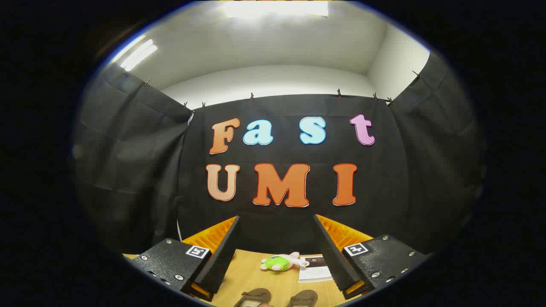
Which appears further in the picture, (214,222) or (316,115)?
(316,115)

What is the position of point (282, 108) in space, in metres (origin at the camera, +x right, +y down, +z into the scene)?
(0.044, -0.458, 1.030)

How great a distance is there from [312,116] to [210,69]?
225.1 cm

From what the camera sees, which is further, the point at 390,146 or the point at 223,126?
the point at 223,126

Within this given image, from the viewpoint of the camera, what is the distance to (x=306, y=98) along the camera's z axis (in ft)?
3.382

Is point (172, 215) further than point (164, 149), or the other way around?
point (164, 149)

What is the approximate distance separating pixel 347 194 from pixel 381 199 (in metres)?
0.264

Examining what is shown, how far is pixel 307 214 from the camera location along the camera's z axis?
0.752 m

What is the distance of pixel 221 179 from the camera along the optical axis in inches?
35.96

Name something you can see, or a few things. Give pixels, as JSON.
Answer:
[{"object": "white printed sheet", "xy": [314, 268]}, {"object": "wooden table", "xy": [247, 273]}]

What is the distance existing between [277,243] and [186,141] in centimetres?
118.9

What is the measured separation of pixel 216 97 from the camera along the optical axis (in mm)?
1668

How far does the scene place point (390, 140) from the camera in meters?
0.795

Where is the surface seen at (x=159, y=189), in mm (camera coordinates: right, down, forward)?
(-875, 260, 740)

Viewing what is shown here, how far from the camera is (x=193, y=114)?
1.190 metres

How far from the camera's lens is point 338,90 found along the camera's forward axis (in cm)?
100.4

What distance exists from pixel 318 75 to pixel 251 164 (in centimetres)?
183.4

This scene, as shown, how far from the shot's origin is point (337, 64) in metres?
1.591
